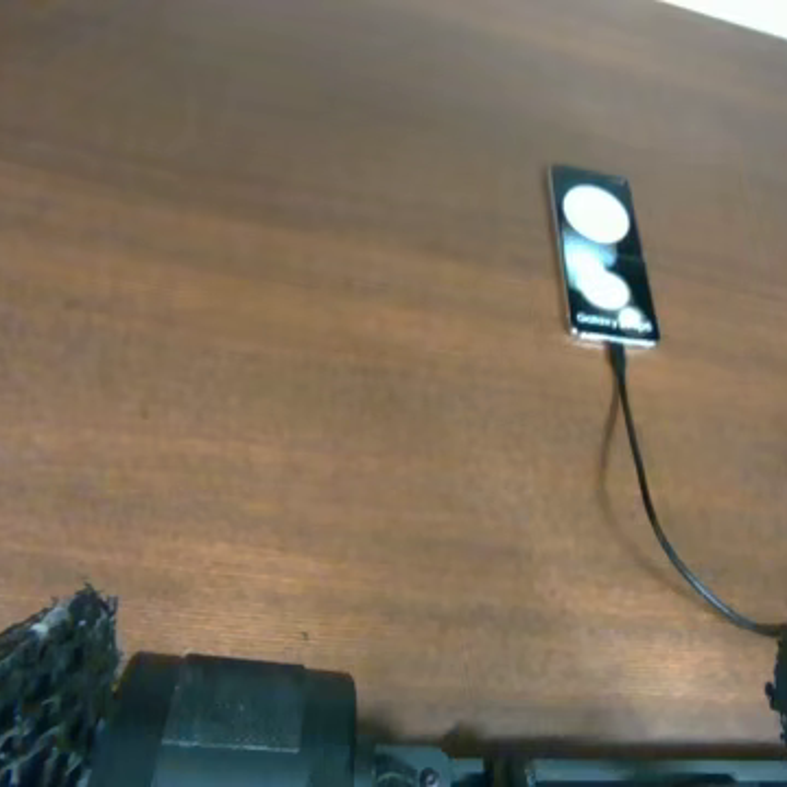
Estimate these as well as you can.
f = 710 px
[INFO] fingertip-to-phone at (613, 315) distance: 44.4 cm
